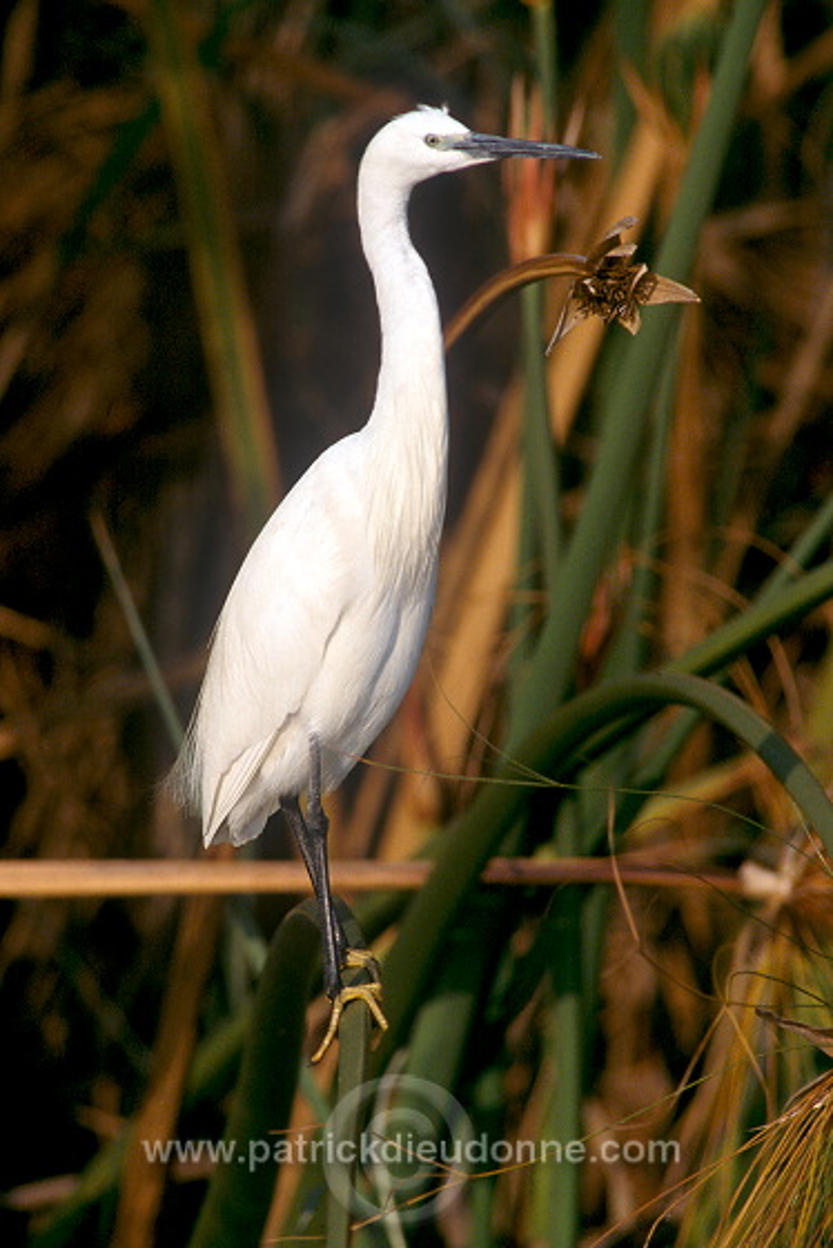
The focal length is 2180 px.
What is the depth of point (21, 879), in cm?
125.3
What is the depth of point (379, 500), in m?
1.28
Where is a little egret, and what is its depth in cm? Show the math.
Position in the image: (341, 562)
Endpoints: (321, 1050), (448, 121)
Span in pixels = √((448 - 321)² + (1050 - 121)²) = 938 px
Physical span ≈ 57.0 cm
Distance from the camera = focal length · physical span / span in pixels = 2180 · 57.0 / 938 = 132.5 cm
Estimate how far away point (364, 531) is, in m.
1.31
